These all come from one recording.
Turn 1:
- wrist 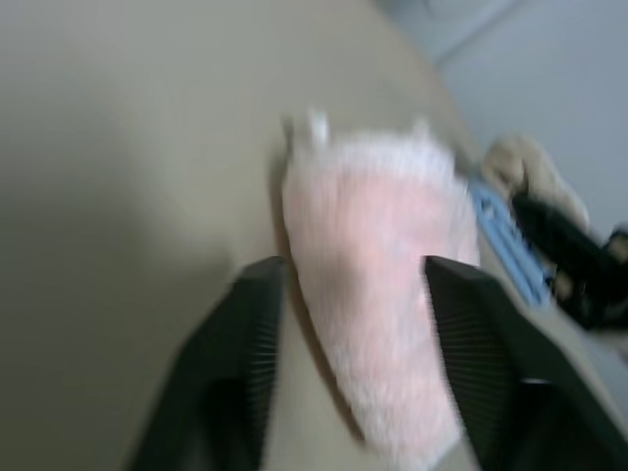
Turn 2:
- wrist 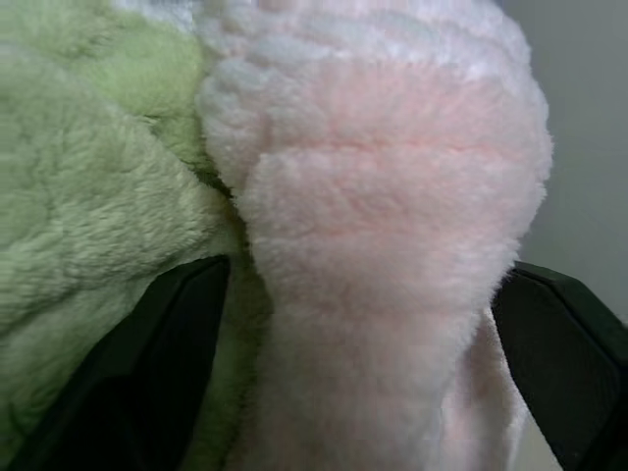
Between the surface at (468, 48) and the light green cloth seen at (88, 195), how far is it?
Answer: 7.4 centimetres.
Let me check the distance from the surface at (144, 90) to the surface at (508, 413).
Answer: 11.9 centimetres.
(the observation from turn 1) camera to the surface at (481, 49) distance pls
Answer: 89.8 centimetres.
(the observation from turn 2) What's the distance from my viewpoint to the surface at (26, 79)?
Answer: 6.4 centimetres.
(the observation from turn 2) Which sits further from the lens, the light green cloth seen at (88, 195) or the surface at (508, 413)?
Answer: The surface at (508, 413).
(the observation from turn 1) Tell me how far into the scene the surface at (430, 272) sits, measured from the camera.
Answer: 10.1 centimetres.
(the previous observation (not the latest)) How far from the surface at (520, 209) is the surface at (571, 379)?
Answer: 20.8 centimetres.
